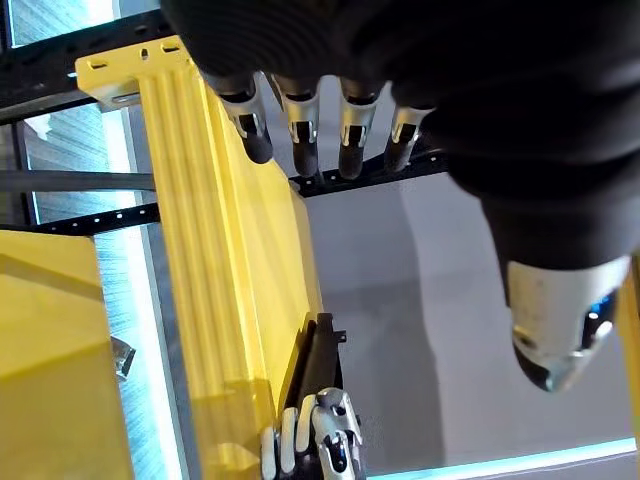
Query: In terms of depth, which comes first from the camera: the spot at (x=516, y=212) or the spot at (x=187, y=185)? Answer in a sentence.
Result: Comparing the spot at (x=516, y=212) and the spot at (x=187, y=185), the smaller distance from the camera belongs to the spot at (x=516, y=212).
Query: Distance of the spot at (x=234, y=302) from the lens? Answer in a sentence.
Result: The spot at (x=234, y=302) appears at a camera distance of 233 millimetres.
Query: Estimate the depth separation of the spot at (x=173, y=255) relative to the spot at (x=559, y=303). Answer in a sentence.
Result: Subtracting the depth of the spot at (x=559, y=303) from that of the spot at (x=173, y=255) gives 164 millimetres.
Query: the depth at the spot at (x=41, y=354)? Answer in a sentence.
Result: The camera is separated from the spot at (x=41, y=354) by 466 millimetres.
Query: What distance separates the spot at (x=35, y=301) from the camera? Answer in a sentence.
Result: The camera sees the spot at (x=35, y=301) at a depth of 471 millimetres.
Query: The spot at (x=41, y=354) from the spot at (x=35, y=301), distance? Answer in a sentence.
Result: The actual distance between the spot at (x=41, y=354) and the spot at (x=35, y=301) is close to 80 millimetres.
